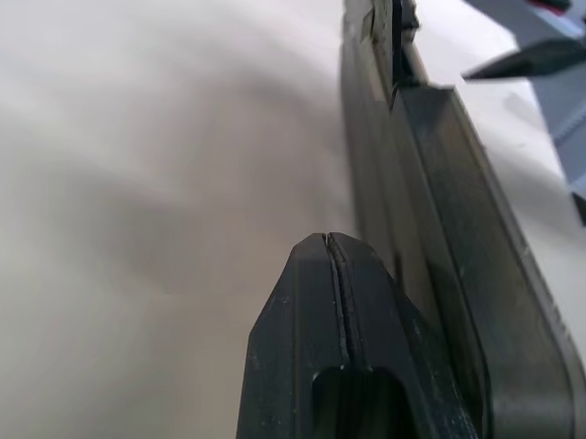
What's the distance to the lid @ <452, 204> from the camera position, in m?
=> Around 0.082m
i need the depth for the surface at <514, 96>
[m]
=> Around 0.420m
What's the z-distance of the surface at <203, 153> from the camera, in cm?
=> Around 17.7cm
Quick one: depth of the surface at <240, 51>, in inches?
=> Around 9.5in
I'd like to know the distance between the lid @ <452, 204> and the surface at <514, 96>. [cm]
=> Around 41.4cm
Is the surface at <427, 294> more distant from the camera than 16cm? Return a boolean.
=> False
